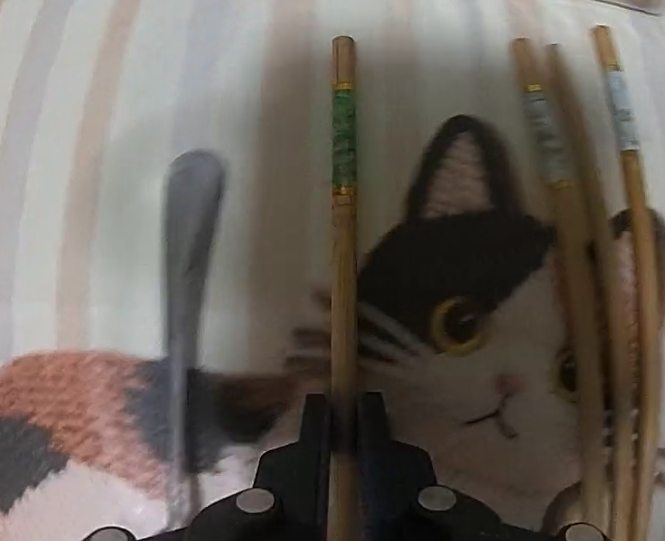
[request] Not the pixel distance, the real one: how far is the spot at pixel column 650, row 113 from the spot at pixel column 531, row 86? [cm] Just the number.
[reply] 4.9
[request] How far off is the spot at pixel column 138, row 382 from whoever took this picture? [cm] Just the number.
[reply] 12.7
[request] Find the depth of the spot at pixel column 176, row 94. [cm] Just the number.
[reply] 13.8
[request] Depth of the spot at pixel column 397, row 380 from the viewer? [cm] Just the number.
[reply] 12.6
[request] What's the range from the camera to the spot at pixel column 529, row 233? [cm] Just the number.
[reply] 13.0
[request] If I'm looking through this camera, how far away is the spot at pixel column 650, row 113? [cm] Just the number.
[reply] 13.5
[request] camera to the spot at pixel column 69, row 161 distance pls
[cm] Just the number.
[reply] 13.7
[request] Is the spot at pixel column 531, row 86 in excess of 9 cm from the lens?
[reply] yes
